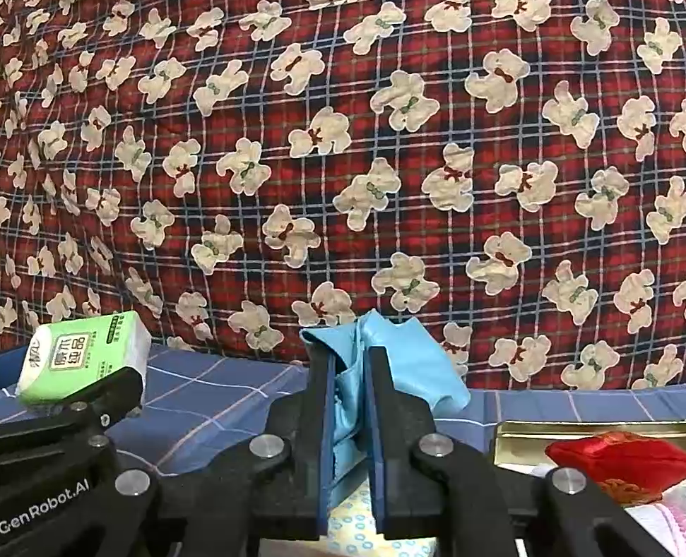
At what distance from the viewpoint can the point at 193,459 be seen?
1.053ft

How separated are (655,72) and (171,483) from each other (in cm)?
60.3

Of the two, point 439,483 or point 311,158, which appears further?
point 311,158

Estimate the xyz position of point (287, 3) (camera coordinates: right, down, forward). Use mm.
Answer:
(-76, -368, 497)

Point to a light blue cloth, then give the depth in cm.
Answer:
(410, 362), 13.5 cm

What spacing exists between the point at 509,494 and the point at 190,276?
54.8 centimetres

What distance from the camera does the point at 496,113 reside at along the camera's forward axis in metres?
0.440

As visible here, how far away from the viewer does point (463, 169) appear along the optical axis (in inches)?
18.17

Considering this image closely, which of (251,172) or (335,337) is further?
(251,172)

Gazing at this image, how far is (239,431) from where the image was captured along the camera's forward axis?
1.237 ft

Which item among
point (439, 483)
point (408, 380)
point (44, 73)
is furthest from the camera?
point (44, 73)

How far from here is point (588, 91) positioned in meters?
0.418

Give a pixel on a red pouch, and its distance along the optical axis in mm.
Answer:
(622, 457), 171 mm

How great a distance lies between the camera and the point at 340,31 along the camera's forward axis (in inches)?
18.73

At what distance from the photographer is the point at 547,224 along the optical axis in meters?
0.454

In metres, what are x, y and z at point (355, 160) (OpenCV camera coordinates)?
(0.015, -0.134, 0.482)

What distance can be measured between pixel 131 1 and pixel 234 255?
477mm

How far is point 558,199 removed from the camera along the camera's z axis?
44.6 centimetres

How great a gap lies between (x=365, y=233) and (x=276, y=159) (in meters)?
0.139
